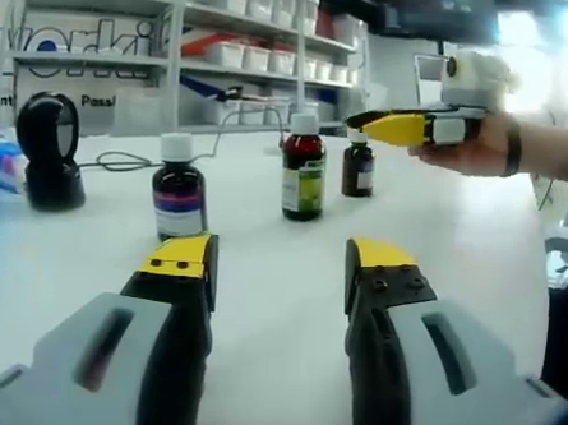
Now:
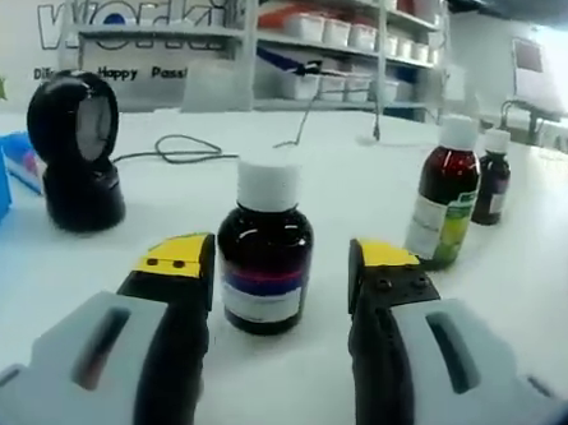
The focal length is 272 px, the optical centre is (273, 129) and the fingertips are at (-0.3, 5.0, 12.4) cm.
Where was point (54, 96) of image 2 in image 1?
[35, 111]
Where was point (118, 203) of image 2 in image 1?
[81, 193]
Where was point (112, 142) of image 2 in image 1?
[75, 146]
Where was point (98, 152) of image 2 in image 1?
[66, 151]
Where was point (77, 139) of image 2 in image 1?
[57, 140]
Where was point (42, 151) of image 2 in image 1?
[26, 151]
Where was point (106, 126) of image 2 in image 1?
[70, 135]
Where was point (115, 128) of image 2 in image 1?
[76, 137]
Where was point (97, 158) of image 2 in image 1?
[66, 155]
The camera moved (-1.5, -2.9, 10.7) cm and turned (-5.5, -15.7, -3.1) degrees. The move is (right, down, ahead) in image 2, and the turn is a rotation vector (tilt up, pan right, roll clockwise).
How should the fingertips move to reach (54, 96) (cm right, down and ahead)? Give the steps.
In image 1: (35, 111)
Lens distortion: too large to triangulate
Depth by eye ≈ 15.8 cm
Right of the camera ≈ -16.9 cm
Down from the camera ≈ -2.6 cm
From the fingertips = (right, down, depth) - fingertips = (-16.9, -2.6, 15.8) - (-0.3, 5.0, 12.4) = (-16.6, -7.6, 3.4) cm
Is that point where the fingertips would close? no
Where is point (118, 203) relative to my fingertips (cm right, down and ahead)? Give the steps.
In image 1: (81, 193)
Lens distortion: too large to triangulate
Depth by eye ≈ 20.4 cm
Right of the camera ≈ -13.6 cm
Down from the camera ≈ 6.5 cm
From the fingertips = (right, down, depth) - fingertips = (-13.6, 6.5, 20.4) - (-0.3, 5.0, 12.4) = (-13.3, 1.5, 8.0) cm
Is that point where the fingertips would close? no
